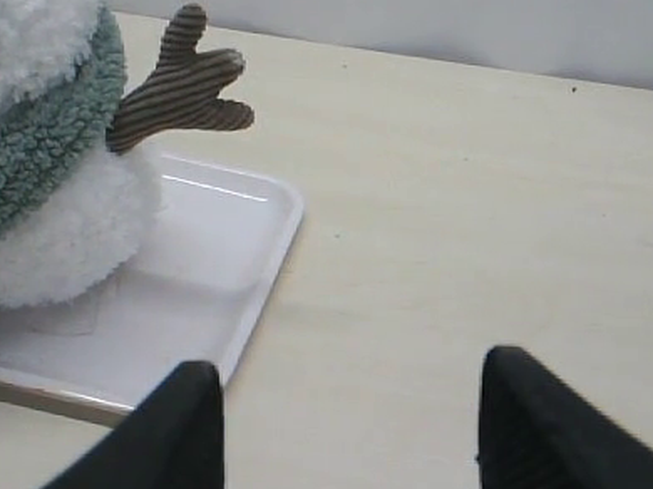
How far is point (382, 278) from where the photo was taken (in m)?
0.44

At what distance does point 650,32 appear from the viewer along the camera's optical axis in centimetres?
66.1

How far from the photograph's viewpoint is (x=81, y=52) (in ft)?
1.05

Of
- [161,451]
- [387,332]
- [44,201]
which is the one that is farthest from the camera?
[387,332]

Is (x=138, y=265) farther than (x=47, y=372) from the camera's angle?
Yes

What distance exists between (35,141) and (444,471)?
0.675 ft

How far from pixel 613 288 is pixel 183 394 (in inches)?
15.39

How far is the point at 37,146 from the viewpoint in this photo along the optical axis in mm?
306

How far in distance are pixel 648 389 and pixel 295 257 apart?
18.6cm

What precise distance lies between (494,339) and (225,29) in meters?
0.40

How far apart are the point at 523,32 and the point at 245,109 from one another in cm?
39.0

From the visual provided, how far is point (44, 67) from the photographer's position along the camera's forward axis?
301 millimetres

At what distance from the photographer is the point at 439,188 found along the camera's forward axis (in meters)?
0.52

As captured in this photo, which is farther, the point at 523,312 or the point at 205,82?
the point at 523,312

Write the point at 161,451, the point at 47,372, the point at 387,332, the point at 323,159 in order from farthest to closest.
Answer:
the point at 323,159, the point at 387,332, the point at 47,372, the point at 161,451

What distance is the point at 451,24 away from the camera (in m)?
0.67

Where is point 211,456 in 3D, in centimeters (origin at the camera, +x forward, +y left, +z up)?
(10.9, 1.5, -2.8)

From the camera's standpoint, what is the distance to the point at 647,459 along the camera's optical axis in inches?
3.33

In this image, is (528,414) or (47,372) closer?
(528,414)

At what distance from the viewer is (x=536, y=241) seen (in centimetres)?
48.2

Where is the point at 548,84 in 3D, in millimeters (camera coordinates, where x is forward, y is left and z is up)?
(669, -180, 130)

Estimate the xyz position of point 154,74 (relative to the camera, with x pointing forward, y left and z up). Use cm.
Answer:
(33.6, 7.0, 7.0)

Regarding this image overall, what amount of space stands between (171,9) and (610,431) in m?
0.66
